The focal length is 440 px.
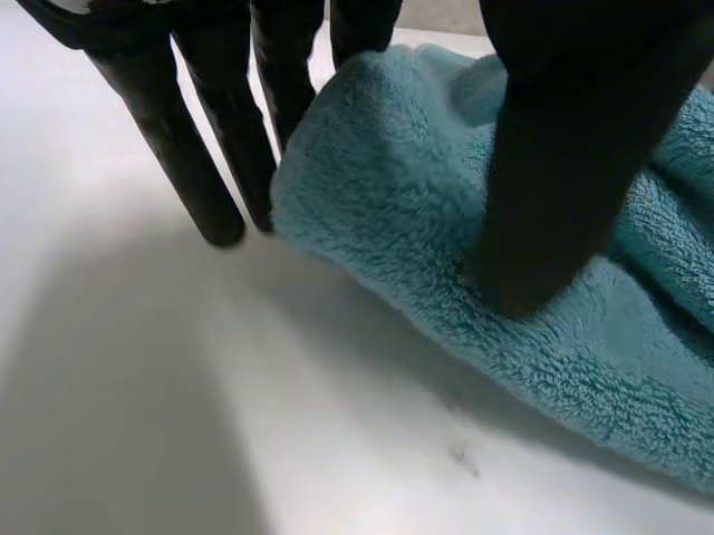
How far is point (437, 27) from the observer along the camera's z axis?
78.6cm

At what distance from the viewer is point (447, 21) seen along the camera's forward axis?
78.8 cm
